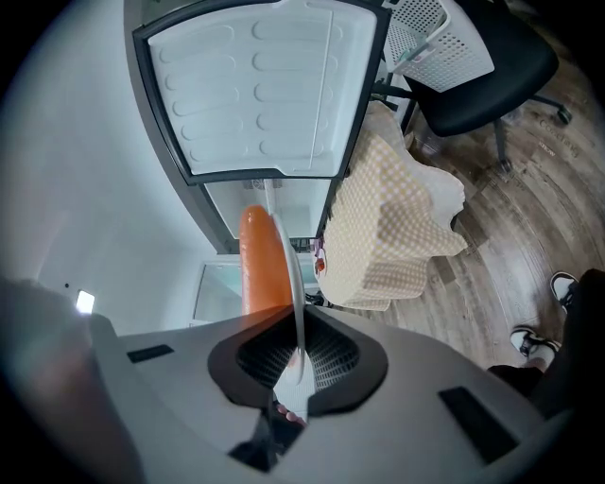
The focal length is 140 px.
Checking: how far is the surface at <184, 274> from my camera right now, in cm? 170.0 centimetres
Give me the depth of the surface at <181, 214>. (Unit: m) 1.298 metres
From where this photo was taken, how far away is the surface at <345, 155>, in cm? 27.1 centimetres
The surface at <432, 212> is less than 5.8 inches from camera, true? no
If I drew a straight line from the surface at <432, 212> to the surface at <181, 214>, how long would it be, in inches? 77.9 inches
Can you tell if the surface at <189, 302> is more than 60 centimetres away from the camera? yes
